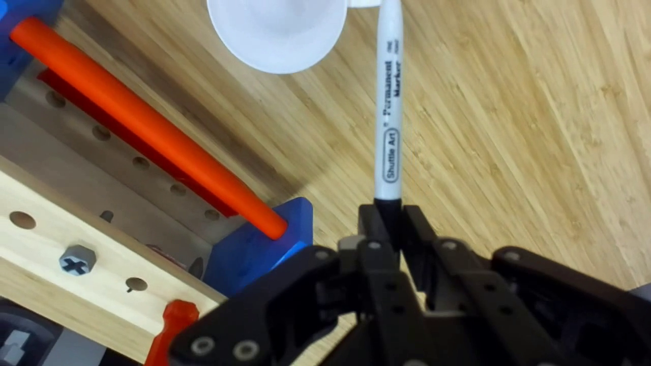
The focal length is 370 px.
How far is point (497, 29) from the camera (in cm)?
28.2
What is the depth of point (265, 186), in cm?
36.3
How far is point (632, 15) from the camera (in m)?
0.278
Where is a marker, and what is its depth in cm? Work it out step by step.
Position in the image: (389, 112)
Opposite edges: (375, 118), (401, 119)
Size in the image = √((401 − 375)² + (119 − 118)²) = 26 px
Real size ≈ 1.1 cm
Depth = focal length × real size / size in the image = 370 × 1.1 / 26 = 15.7 cm
